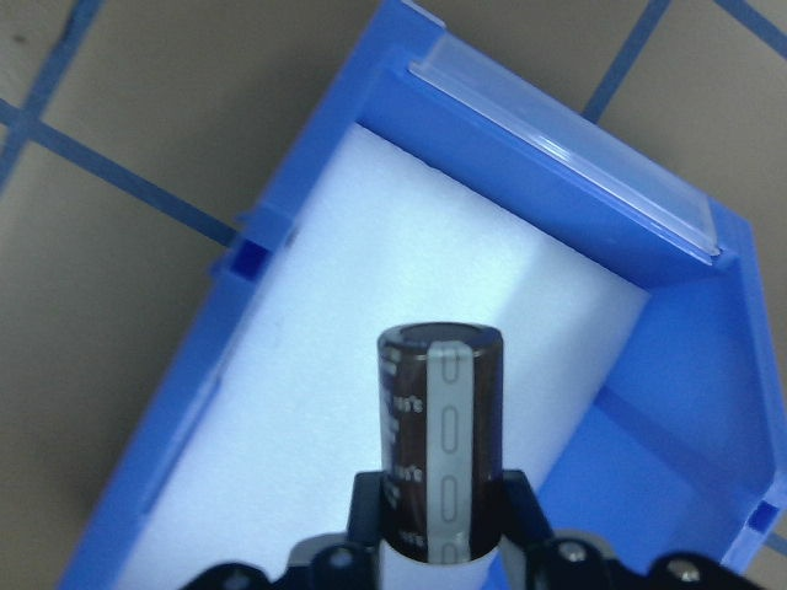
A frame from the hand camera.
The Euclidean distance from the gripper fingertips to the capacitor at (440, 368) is 56 millimetres.
